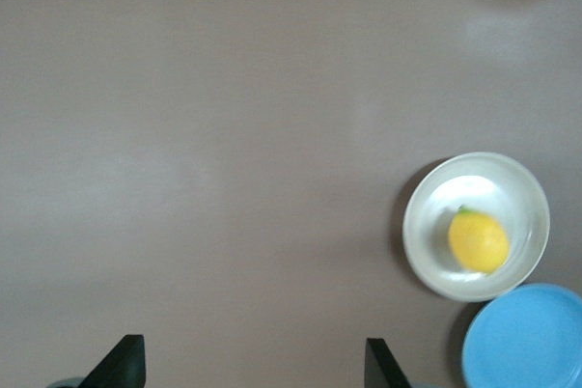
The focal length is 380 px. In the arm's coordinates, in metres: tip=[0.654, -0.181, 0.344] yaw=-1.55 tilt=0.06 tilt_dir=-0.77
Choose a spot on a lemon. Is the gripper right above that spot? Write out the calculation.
Lemon: at (478, 241)
Where the gripper would land: (261, 248)
Gap right in the picture ≈ 0.267 m
Gap up in the picture ≈ 0.010 m
Picture right, in the arm's axes = (cos(yaw), sin(yaw)) = (cos(-1.55), sin(-1.55)) = (0.021, -1.000)
Picture up, in the arm's axes = (-sin(yaw), cos(yaw)) = (1.000, 0.021)
Move = gap right * picture right + gap up * picture up = 0.267 * (0.021, -1.000) + 0.010 * (1.000, 0.021) = (0.016, -0.267) m
Target = tip + move = (0.654, -0.181) + (0.016, -0.267) = (0.670, -0.448) m
Length of the move = sqrt(0.016^2 + (-0.267)^2) = 0.267 m
Lined up (within 0.02 m)? 0.267 >= 0.02, so no
